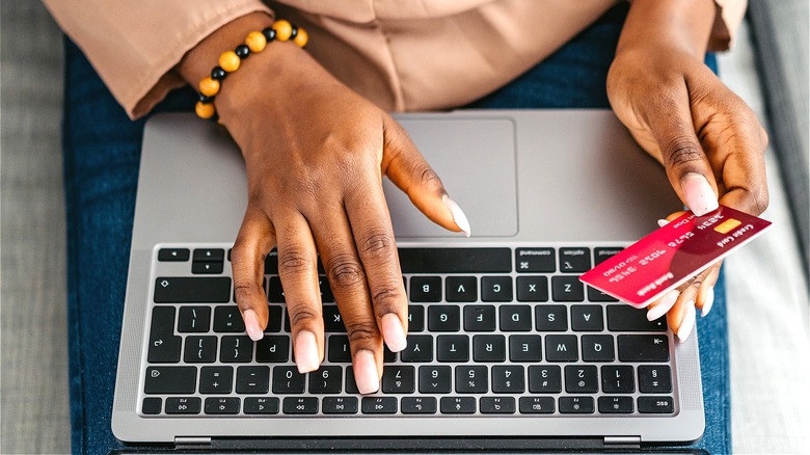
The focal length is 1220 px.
**Can you estimate how long the laptop at (457,293) is? (Unit: mm)**
293

**How much length does the laptop keyboard have? (Unit: mm)**
267

**Roughly how long would you say the red credit card at (673,253) is? (Unit: mm)**
83

